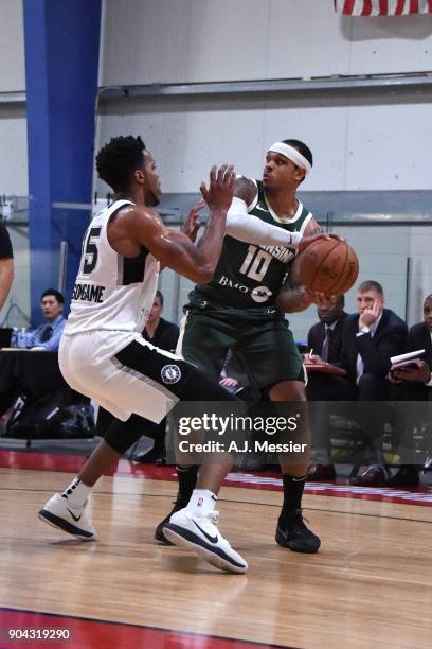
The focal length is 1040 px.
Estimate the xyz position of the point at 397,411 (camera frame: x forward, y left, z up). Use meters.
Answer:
(8.48, -1.48, -0.71)

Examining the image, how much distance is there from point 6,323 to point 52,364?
313 centimetres

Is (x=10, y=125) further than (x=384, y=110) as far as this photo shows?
Yes

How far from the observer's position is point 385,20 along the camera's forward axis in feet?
40.3

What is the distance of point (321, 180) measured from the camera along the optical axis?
12578 millimetres

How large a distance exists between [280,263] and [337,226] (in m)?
6.84

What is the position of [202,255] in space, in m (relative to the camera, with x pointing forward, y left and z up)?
(4.33, 0.06, 0.29)

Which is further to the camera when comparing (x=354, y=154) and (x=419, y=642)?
(x=354, y=154)

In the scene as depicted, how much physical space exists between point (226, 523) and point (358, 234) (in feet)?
20.5

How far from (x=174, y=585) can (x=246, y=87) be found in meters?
9.97

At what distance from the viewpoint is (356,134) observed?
12.4 metres

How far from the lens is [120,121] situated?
13.9 meters

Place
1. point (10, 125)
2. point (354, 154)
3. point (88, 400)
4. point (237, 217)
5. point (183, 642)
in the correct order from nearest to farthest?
point (183, 642) → point (237, 217) → point (88, 400) → point (354, 154) → point (10, 125)

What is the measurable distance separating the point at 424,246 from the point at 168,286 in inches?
112

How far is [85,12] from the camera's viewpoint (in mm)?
13672

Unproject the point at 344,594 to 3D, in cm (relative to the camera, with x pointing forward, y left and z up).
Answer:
(395, -49, -102)

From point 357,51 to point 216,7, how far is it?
2053 millimetres

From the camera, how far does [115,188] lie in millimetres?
4750

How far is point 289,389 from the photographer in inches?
201

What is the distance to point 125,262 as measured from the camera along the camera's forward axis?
4500 mm

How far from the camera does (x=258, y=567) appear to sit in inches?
176

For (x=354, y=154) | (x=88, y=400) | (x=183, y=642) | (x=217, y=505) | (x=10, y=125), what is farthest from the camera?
(x=10, y=125)
